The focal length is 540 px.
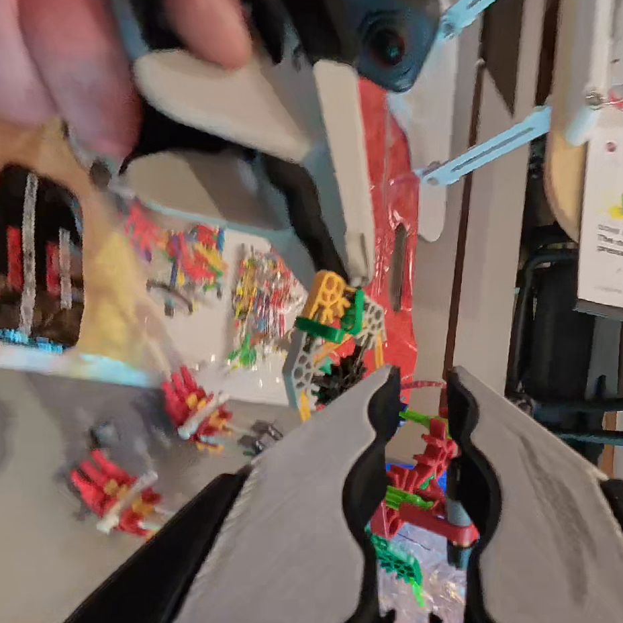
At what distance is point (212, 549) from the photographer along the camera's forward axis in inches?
3.14

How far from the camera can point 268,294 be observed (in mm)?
353

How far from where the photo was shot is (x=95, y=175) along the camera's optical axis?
0.904 ft

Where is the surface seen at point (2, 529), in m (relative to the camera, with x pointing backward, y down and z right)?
(-0.236, 0.091, -0.122)

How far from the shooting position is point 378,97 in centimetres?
45.7

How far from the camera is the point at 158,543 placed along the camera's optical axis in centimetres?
8.3

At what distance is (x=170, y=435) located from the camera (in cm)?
29.7

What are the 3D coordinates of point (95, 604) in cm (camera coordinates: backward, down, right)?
(-7.3, 4.0, -2.8)

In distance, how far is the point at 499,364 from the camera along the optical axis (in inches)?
25.50

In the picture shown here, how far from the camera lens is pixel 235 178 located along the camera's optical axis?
203 mm

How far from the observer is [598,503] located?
0.077m
